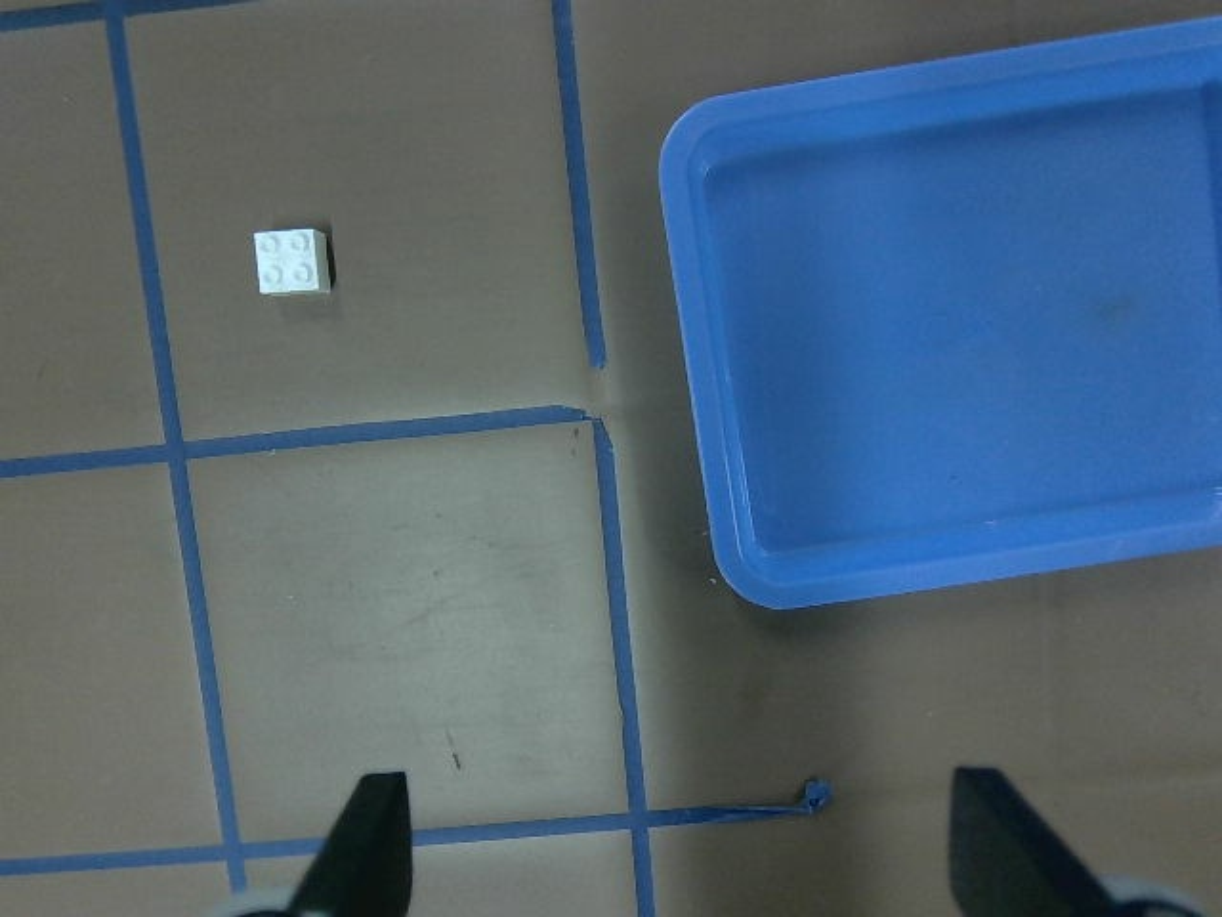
- Planning a pinch grasp: is the white block seen at (291, 256) narrower than the 5 centimeters finger gap? Yes or no?
- Yes.
- please estimate depth for the white block seen at (291, 256)
- About 47.5 centimeters.
